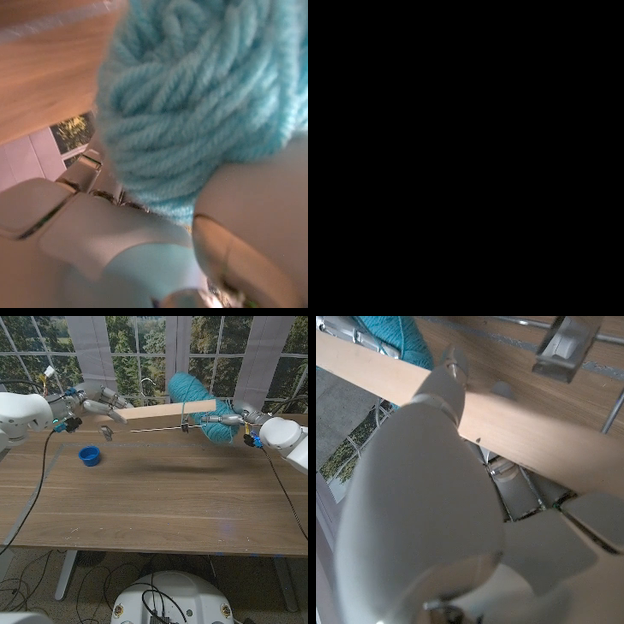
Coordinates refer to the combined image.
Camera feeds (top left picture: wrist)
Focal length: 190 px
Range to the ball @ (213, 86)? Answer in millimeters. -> That's 61 mm.
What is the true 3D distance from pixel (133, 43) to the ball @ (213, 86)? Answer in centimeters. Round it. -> My estimate is 3 cm.
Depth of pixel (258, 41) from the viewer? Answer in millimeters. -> It's about 58 mm away.
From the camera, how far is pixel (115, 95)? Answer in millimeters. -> Roughly 72 mm from the viewpoint.
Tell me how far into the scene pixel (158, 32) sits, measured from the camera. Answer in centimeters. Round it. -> Its depth is about 7 cm.
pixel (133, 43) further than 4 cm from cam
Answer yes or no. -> yes
